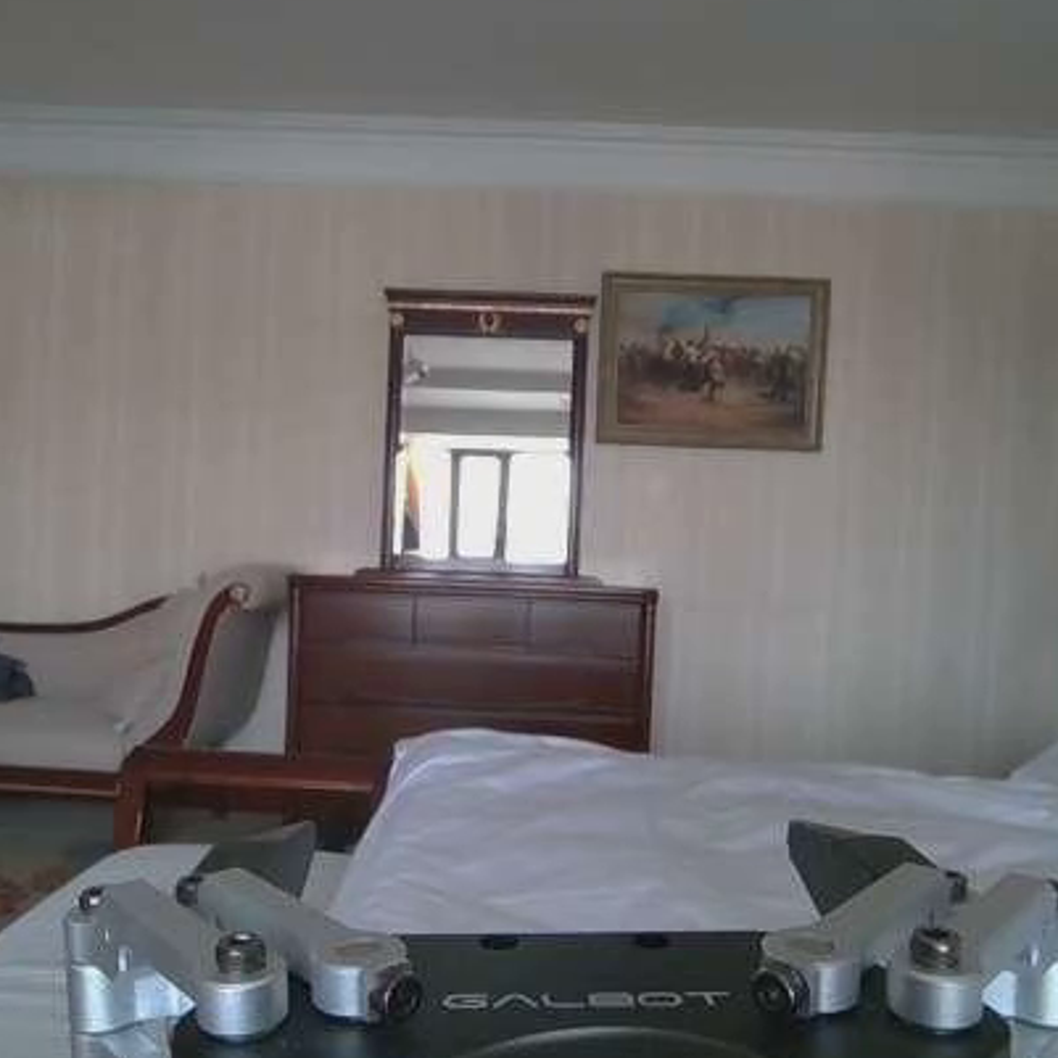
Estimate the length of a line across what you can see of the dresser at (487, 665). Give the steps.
Physical span ≈ 113.5 cm
Endpoints: (292, 661), (650, 670)
Span in the image = √((650 - 292)² + (670 - 661)²) = 358 px
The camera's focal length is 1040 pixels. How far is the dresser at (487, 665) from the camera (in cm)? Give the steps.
Depth = focal length × physical span / span in the image = 1040 × 113.5 / 358 = 329.7 cm
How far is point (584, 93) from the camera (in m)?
3.42
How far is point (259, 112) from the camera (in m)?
3.67
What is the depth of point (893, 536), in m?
3.73
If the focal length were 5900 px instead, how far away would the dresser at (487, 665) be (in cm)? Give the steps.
Depth = focal length × physical span / span in the image = 5900 × 113.5 / 358 = 1870.5 cm
